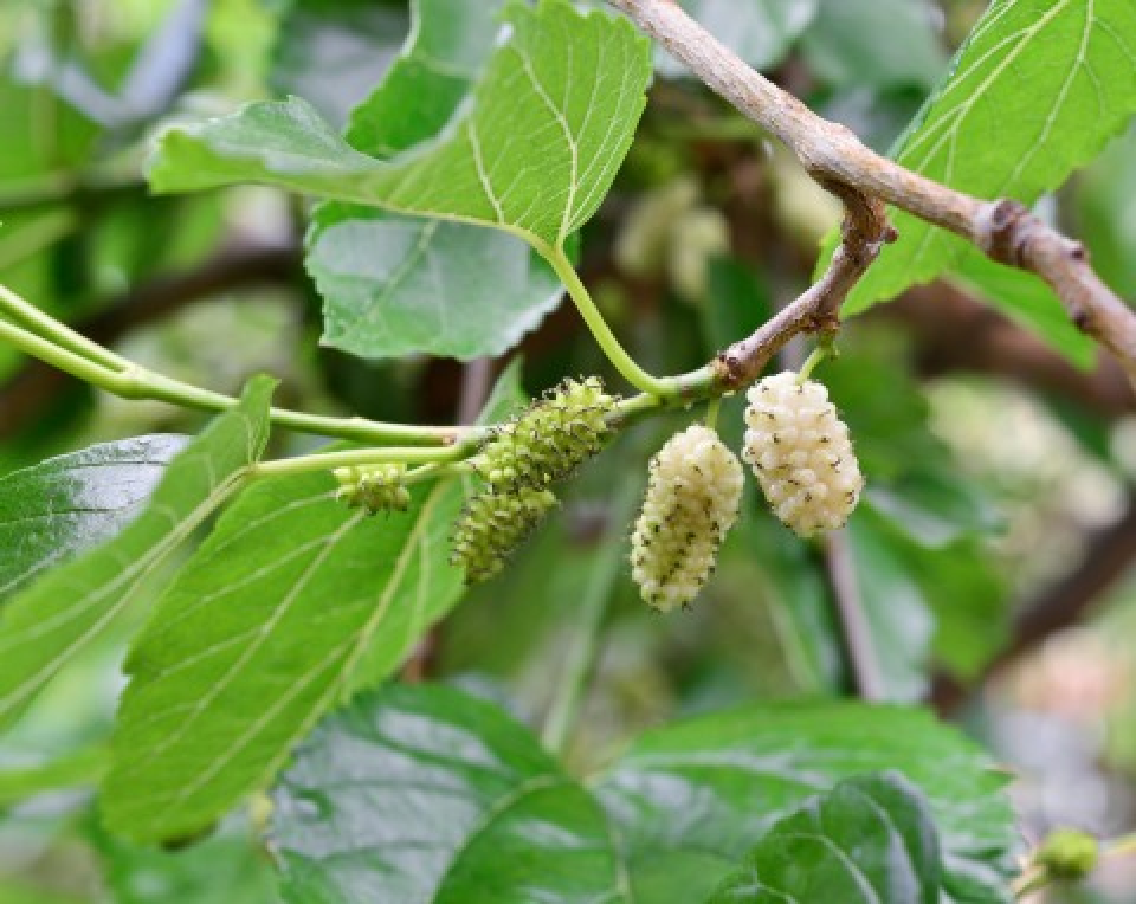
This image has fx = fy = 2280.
How far does the green unripe fruit @ (547,438) lie from the point of view of this shot?
Approximately 0.254 meters.
For this image, determine the depth of the green leaf @ (268,644).
Approximately 0.301 meters.
State how much farther from the camera point (412,121) is than point (538,197).
Approximately 0.065 meters.
depth from camera for point (133,725)
Approximately 0.299 meters.
Let me know the depth of point (147,760).
Approximately 0.307 meters.
